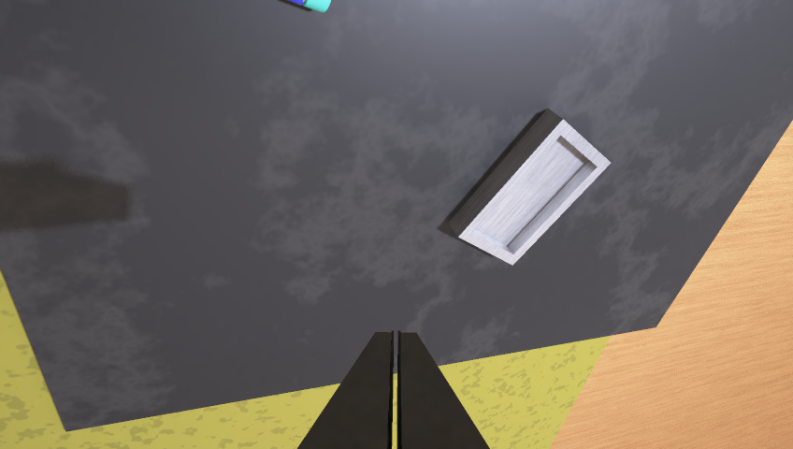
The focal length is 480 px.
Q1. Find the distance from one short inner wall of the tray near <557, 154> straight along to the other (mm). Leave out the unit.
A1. 74

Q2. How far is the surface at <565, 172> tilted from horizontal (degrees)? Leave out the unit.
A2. 0

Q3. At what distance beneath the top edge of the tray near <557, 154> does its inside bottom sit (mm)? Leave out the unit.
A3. 8

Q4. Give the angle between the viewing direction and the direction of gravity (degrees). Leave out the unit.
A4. 41

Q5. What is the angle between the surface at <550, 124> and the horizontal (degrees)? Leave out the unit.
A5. 89

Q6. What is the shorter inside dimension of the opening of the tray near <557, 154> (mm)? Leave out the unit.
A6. 41

